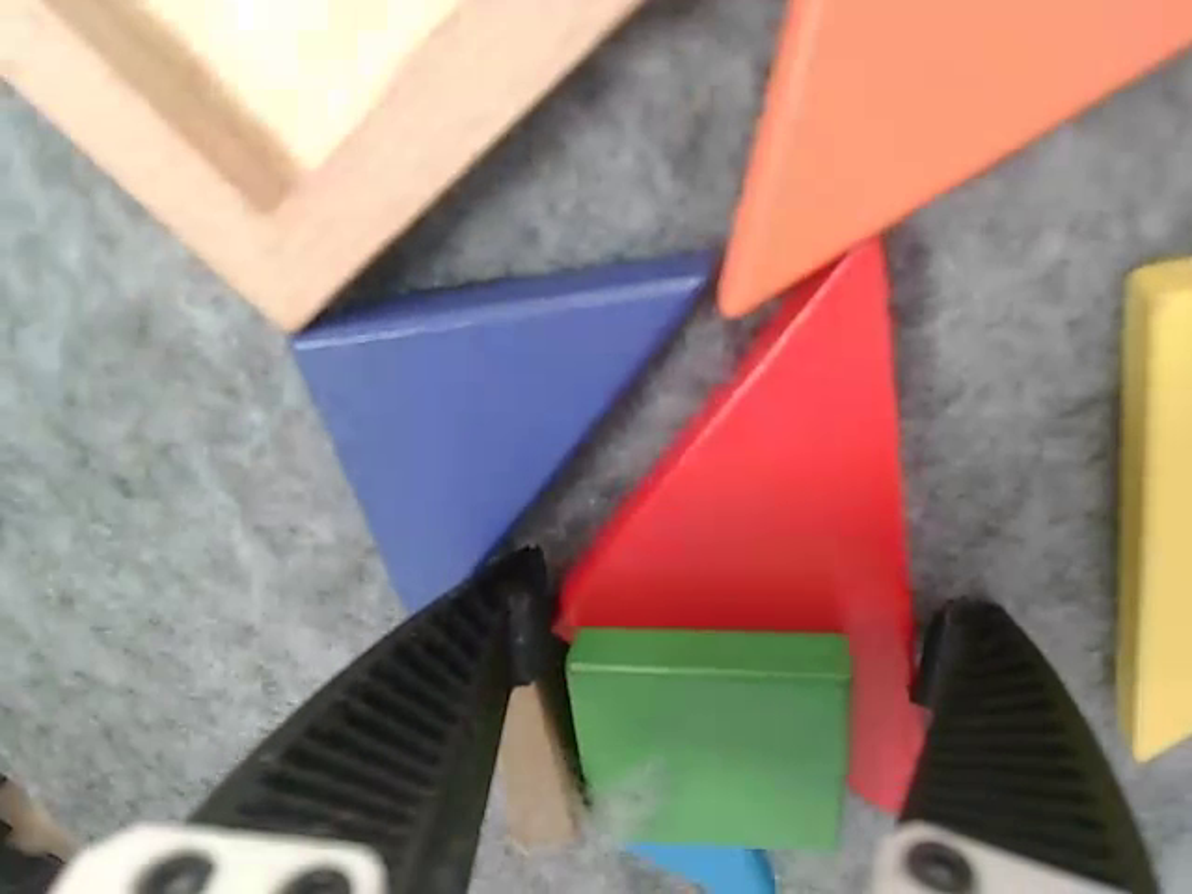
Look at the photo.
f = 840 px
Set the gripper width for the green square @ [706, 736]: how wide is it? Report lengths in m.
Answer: I'd say 0.037 m.
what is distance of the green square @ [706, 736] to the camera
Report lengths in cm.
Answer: I'd say 11.6 cm.
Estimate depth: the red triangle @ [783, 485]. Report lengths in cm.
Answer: I'd estimate 10.2 cm.
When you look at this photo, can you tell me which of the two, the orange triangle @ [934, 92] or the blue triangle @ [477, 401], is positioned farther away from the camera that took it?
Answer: It would be the blue triangle.
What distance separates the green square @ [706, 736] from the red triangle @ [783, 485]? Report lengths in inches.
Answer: It's about 1.5 in.
